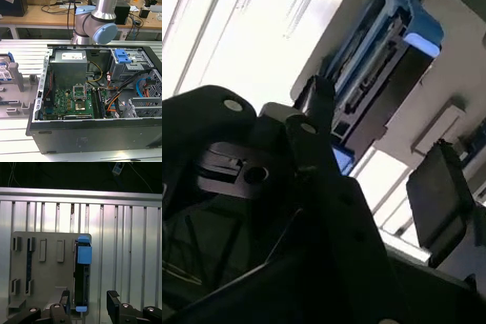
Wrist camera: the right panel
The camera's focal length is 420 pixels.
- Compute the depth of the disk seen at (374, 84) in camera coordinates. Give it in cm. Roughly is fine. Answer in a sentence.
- The camera is separated from the disk seen at (374, 84) by 19 cm.
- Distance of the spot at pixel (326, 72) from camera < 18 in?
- yes
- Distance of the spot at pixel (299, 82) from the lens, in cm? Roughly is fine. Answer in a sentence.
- From where the picture was taken, the spot at pixel (299, 82) is about 36 cm away.
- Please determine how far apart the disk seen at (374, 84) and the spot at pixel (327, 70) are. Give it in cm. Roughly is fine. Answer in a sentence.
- Taking depth into account, the disk seen at (374, 84) and the spot at pixel (327, 70) are 15 cm apart.
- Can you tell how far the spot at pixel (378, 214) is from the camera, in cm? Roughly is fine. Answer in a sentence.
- The distance between the lens and the spot at pixel (378, 214) is 43 cm.
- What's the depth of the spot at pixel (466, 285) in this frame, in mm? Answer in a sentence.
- In camera coordinates, the spot at pixel (466, 285) has a depth of 93 mm.
